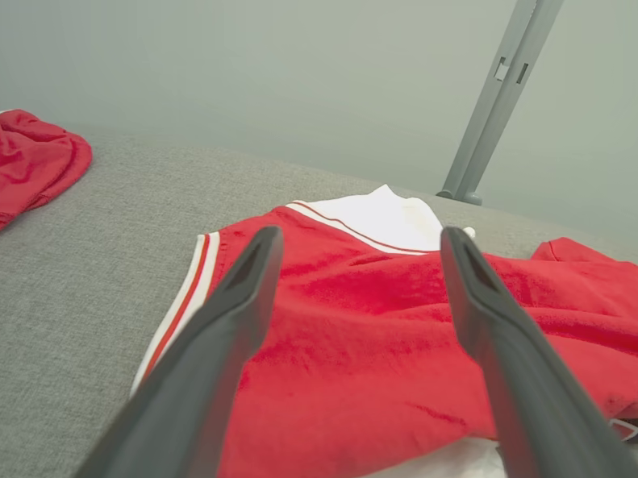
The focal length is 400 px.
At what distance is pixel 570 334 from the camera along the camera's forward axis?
0.208 m

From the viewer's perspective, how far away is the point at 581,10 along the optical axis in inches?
19.67

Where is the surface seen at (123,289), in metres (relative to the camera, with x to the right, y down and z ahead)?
(-0.110, 0.029, 0.234)

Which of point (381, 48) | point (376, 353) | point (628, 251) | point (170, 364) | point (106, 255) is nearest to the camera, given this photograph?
point (170, 364)

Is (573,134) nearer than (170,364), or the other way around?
(170,364)

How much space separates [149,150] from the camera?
14.78 inches

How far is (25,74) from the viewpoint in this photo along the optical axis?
620 millimetres

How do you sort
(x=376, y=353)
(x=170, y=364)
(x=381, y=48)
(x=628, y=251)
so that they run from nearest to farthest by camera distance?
(x=170, y=364) → (x=376, y=353) → (x=628, y=251) → (x=381, y=48)

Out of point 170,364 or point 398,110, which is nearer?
point 170,364

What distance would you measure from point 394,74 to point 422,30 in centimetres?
7.1

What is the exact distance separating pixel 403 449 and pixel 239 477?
0.206ft

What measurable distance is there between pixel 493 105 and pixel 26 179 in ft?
1.921

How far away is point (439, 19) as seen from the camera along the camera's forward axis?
522 mm

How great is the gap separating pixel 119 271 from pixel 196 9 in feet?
1.507

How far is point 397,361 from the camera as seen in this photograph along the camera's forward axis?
18.9cm

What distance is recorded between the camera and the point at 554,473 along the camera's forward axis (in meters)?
0.055

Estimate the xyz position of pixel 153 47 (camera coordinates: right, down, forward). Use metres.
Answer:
(-0.243, -0.284, 0.581)

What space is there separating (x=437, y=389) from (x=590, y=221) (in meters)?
0.692

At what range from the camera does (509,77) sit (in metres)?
0.557

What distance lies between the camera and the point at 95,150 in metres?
0.356

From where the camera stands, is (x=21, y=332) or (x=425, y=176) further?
(x=425, y=176)

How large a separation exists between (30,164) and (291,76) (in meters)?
0.390

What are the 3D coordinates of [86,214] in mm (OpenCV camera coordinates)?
(-159, -18, 281)
